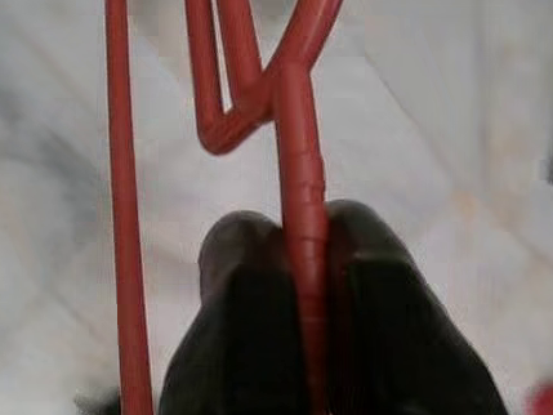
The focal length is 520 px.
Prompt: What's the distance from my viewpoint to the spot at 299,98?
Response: 0.087m

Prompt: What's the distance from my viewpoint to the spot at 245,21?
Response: 0.119m

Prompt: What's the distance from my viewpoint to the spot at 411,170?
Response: 0.736m

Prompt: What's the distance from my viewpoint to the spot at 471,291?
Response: 0.745m

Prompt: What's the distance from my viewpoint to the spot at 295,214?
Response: 0.081m

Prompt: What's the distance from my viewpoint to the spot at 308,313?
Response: 0.074m

